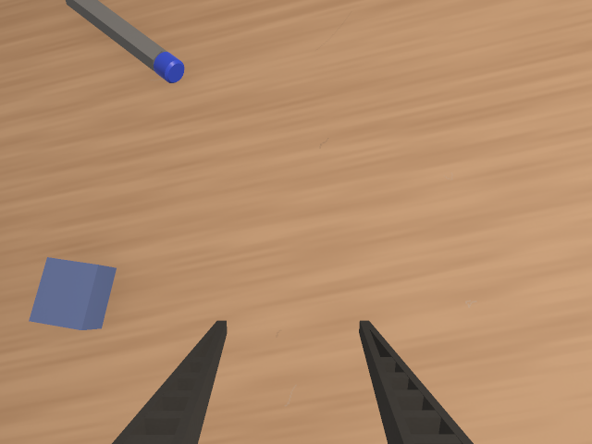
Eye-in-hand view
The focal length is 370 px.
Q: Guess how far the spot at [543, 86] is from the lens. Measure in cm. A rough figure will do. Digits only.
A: 15
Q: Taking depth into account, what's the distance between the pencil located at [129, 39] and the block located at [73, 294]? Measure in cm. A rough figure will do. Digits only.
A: 11
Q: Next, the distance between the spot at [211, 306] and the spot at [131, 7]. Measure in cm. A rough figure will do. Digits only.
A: 15
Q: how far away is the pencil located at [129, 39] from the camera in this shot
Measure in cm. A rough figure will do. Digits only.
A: 16
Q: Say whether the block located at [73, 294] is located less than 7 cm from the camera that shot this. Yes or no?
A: no
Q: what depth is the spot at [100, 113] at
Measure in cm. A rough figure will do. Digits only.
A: 17
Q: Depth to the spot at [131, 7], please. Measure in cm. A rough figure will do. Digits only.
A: 18
